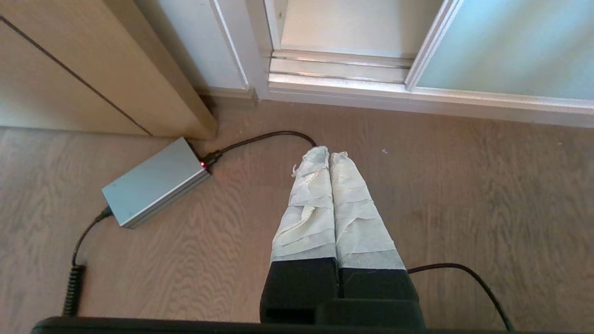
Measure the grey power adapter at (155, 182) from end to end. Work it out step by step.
Actual size ~ 21.1 cm
Opposite edges: (113, 212), (196, 155)
Size in the image = sqrt((196 - 113)**2 + (212 - 155)**2) = 101 px
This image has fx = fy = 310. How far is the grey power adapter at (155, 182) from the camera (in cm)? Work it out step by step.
Distance from the camera = focal length * actual size / size in the image = 310 * 21.1 / 101 = 64.8 cm
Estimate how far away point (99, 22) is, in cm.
36.0
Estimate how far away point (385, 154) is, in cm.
71.9
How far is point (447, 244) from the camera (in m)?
0.65
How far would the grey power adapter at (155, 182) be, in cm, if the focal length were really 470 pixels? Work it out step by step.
Distance from the camera = focal length * actual size / size in the image = 470 * 21.1 / 101 = 98.2 cm
